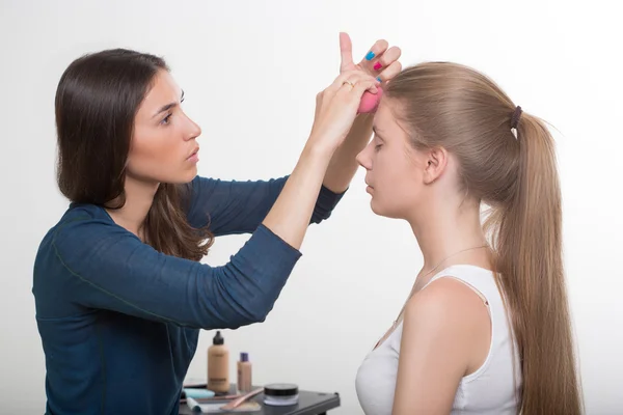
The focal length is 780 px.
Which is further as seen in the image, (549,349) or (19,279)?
(19,279)

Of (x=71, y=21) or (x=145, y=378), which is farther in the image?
(x=71, y=21)

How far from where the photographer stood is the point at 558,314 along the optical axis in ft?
4.26

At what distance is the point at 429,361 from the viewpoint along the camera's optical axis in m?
1.14

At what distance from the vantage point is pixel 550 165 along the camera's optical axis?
130 centimetres

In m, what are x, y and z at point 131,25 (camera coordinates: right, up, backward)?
(-0.71, 0.72, -3.09)

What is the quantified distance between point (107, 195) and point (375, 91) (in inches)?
20.3

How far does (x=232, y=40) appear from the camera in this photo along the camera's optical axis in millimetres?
3062

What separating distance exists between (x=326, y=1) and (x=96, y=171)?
184 centimetres

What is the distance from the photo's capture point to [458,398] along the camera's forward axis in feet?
3.89

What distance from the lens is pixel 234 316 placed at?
3.92ft

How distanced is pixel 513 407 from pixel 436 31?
76.8 inches

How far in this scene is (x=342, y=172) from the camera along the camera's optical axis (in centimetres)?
162

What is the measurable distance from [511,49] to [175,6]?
131cm

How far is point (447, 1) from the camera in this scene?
9.66 feet

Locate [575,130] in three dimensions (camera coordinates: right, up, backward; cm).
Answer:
(97, 28, -286)

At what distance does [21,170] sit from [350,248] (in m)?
1.31

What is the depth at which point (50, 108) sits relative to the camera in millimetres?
3035

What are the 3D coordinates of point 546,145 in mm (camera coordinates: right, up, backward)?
(394, 103, -1304)

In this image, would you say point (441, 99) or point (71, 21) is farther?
point (71, 21)

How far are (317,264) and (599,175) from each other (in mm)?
1095
